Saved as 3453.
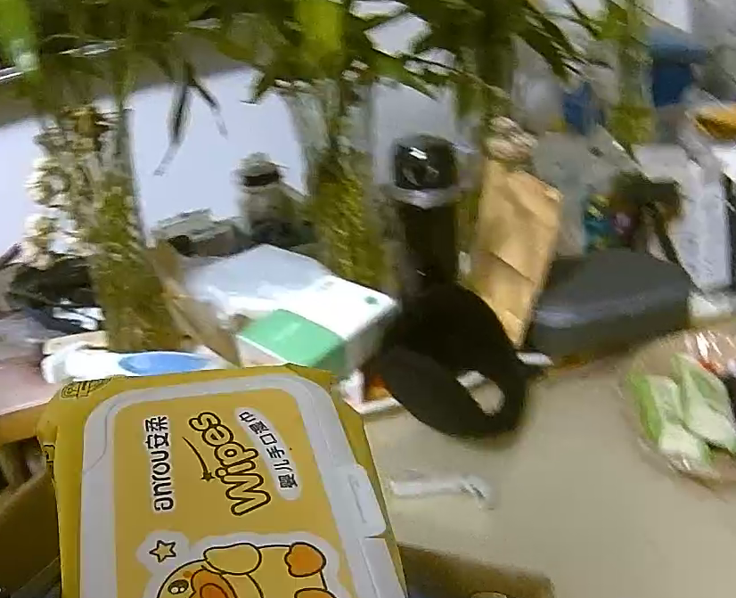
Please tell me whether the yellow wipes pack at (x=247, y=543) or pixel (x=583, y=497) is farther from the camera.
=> Pixel (x=583, y=497).
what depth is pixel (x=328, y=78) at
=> About 679 mm.
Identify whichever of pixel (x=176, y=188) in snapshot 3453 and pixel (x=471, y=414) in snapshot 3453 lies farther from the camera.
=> Pixel (x=176, y=188) in snapshot 3453.
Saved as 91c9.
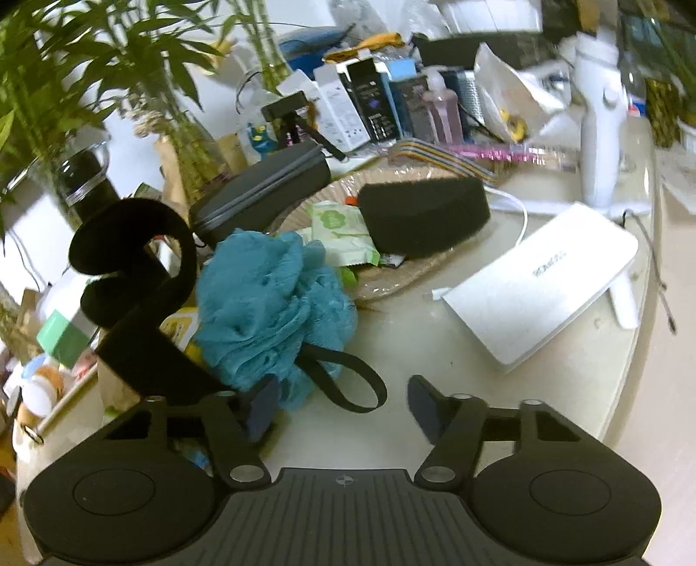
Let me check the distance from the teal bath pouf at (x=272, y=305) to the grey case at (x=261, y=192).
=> About 245 mm.
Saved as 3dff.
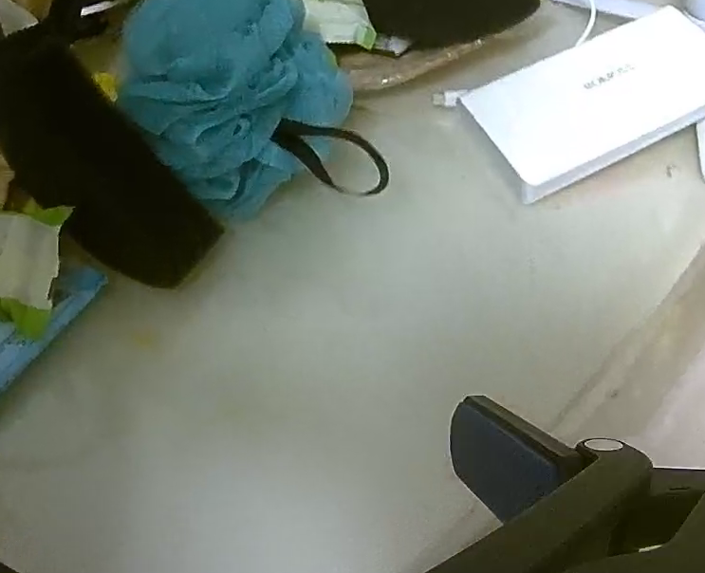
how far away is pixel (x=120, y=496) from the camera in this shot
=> About 285 mm.
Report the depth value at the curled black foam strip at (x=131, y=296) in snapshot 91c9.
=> About 310 mm.
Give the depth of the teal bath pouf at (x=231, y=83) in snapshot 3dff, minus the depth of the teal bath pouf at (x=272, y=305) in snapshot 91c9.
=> 128 mm.
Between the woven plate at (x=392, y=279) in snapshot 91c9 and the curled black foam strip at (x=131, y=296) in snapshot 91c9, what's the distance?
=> About 283 mm.
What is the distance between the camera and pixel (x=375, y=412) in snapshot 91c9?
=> About 212 mm.
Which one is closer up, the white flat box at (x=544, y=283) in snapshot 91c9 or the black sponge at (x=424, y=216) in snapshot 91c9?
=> The white flat box.
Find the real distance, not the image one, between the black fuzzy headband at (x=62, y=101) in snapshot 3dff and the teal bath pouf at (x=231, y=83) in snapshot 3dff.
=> About 80 mm.
